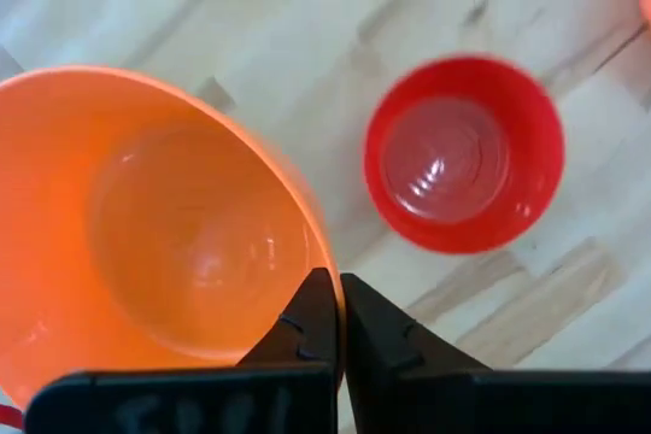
When the red bowl at (x=465, y=138) is moved to the orange mini bowl at (x=128, y=242), does it go right or left in the photo? left
Does the red bowl at (x=465, y=138) need to move down or up in the image so that it reaches the orange mini bowl at (x=128, y=242)? down
To get to the red bowl at (x=465, y=138), which way along the depth axis does the orange mini bowl at (x=128, y=242) move, closer to the camera or farther from it? farther
Is the red bowl at (x=465, y=138) skinnier than 59 millimeters? nope
